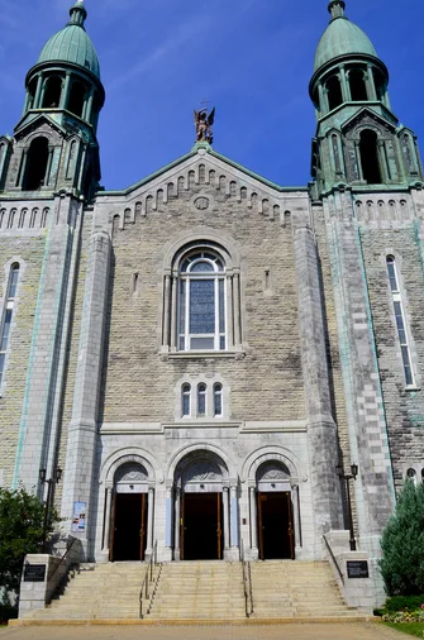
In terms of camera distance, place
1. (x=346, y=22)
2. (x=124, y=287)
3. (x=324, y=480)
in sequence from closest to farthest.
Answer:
(x=324, y=480) < (x=124, y=287) < (x=346, y=22)

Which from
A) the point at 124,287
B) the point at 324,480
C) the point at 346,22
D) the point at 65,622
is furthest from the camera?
the point at 346,22

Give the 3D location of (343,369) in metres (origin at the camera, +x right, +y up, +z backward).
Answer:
(5.09, -1.93, -22.53)

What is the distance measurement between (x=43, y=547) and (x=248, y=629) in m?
7.51

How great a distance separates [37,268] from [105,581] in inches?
518

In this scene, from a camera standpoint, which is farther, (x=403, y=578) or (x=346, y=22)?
(x=346, y=22)

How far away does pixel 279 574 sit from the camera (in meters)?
17.6

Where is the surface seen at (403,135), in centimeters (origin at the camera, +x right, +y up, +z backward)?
(925, 892, -2803)

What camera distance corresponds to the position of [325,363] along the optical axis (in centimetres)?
2237

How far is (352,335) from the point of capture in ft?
74.6

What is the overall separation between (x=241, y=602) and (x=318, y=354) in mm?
9569

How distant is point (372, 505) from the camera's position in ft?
65.0

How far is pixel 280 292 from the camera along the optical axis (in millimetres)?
24429

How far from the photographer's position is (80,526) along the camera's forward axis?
1982 cm

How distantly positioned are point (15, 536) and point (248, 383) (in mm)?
9733

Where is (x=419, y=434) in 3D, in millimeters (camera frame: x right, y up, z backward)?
(7519, -4146, -21145)

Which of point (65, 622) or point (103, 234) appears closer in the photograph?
point (65, 622)

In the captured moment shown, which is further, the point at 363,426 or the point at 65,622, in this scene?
the point at 363,426

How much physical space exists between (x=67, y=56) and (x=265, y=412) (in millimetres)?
22368

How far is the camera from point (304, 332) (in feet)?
75.6

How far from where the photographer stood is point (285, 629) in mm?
13490

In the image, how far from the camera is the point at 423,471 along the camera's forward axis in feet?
67.5

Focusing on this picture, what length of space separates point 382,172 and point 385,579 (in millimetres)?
18199
